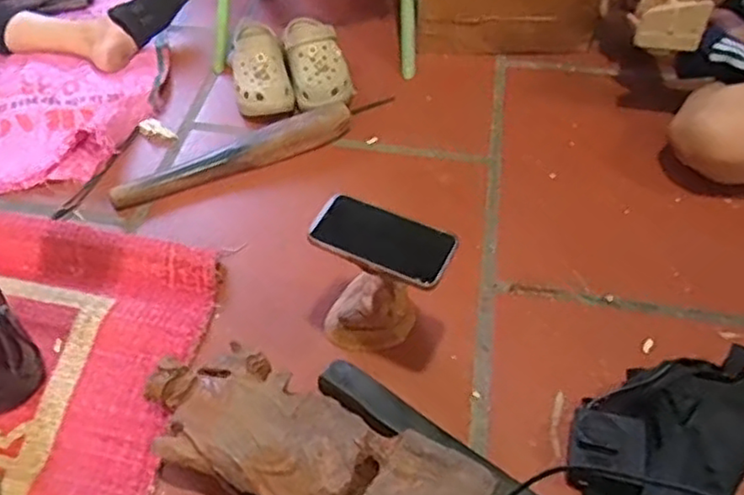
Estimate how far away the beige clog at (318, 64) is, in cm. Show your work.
Opposite edges: (305, 17), (327, 105)
Actual span ≈ 15.4 cm
Span in the image = sqrt((327 - 305)^2 + (105 - 17)^2) = 91 px
Focal length ≈ 670 px
Depth = focal length * actual span / span in the image = 670 * 15.4 / 91 = 113.4 cm
